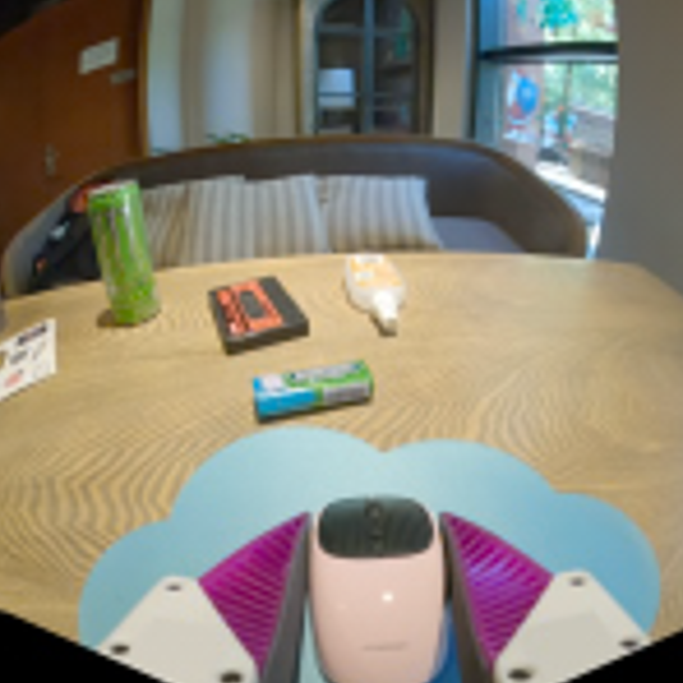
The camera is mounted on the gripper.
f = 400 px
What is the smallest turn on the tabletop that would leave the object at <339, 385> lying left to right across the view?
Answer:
around 14°
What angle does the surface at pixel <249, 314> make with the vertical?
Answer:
around 89°
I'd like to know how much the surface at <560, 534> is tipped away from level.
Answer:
around 1°
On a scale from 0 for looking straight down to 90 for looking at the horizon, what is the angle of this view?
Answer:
around 58°
